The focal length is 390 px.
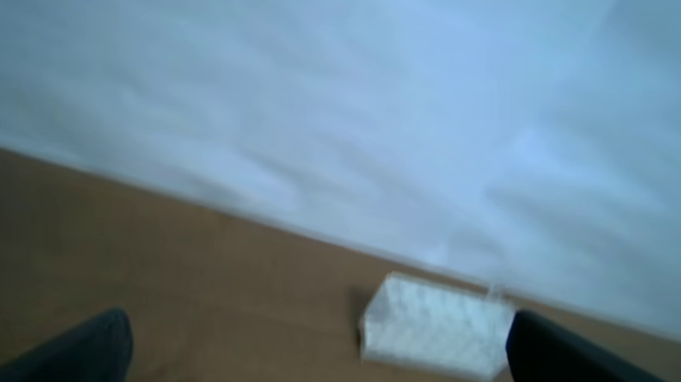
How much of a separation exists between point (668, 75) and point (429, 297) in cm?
40.3

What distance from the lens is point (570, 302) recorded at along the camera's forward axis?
70.4 centimetres

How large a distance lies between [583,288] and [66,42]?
86.5 centimetres

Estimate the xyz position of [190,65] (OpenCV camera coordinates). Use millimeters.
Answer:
(-190, -159, 477)

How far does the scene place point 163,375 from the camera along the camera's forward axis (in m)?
0.37

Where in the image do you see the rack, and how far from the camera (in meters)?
[435,327], 0.460 meters

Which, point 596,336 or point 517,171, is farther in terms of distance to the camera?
point 596,336

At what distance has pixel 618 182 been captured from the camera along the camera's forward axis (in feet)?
1.89

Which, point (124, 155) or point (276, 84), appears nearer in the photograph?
point (276, 84)

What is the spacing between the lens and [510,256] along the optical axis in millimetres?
649

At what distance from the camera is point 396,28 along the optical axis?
46.2 centimetres

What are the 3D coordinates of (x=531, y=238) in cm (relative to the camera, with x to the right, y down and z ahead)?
(30.1, 7.5, 63.0)

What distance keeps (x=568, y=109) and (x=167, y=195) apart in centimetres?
57.7

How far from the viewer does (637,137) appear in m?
0.54

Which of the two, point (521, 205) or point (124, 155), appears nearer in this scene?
point (124, 155)

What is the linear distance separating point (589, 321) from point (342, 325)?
1.602 feet

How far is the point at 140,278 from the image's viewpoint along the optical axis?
0.45 metres

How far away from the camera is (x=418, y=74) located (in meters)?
0.49
